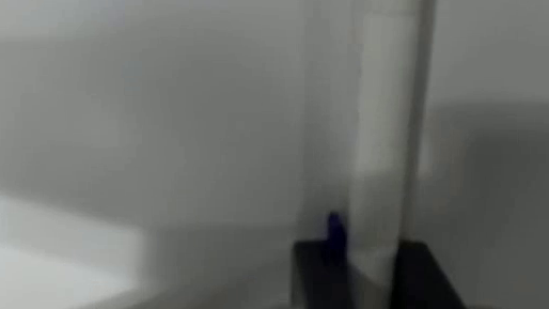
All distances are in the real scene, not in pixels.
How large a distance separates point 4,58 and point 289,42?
0.057 metres

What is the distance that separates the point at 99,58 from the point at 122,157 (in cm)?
2.1

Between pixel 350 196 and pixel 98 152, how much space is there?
0.053m

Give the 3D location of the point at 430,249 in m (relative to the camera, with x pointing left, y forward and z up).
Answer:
(-0.035, 0.177, -0.021)

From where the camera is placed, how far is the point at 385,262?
6.34 inches

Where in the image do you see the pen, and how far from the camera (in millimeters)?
[393,35], 151 millimeters

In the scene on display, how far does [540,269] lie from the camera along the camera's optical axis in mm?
181

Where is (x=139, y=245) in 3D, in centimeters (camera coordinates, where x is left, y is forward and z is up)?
(3.0, 17.0, -2.0)

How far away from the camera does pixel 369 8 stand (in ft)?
0.492

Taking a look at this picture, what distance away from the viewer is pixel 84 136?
16.1cm

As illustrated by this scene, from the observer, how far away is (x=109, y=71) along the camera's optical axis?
158 millimetres

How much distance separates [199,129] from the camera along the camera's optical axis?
0.164m

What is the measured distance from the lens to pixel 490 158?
0.172 metres

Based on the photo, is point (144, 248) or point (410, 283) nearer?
point (410, 283)

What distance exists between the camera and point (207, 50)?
15.9cm

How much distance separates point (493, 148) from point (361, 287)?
4.1cm
